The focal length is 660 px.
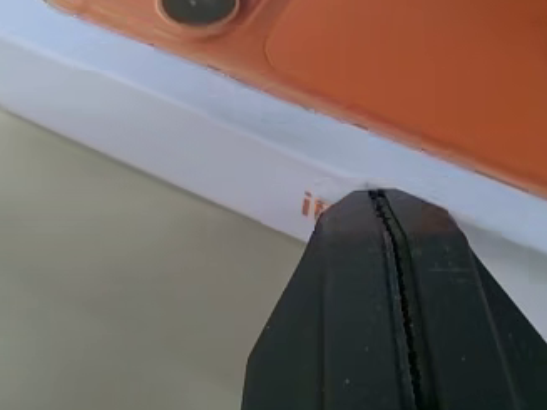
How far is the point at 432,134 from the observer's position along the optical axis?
0.099m

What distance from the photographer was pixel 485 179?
95 millimetres

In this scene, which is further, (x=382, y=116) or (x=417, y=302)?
(x=382, y=116)

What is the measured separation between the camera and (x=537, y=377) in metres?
0.062

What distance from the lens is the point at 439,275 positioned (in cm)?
7.0

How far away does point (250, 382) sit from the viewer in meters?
0.064

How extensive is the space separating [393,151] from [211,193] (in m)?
0.042

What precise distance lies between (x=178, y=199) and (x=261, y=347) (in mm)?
68

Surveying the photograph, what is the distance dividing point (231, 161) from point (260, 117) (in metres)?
0.013

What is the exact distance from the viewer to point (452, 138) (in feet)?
0.325

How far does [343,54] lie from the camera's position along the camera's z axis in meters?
0.108

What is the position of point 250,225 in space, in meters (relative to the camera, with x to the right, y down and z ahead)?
(-0.004, 0.004, 0.127)

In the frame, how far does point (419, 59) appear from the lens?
4.24 inches

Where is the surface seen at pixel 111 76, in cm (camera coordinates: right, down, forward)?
(-2.7, -2.1, 10.9)

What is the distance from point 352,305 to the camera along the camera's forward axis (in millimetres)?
66

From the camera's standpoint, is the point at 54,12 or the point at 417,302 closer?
the point at 417,302

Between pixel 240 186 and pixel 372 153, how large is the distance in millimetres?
30

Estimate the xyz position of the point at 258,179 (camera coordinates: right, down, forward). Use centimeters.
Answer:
(-0.2, -0.4, 11.1)

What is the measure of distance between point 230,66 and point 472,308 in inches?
2.33

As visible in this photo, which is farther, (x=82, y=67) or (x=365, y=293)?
(x=82, y=67)
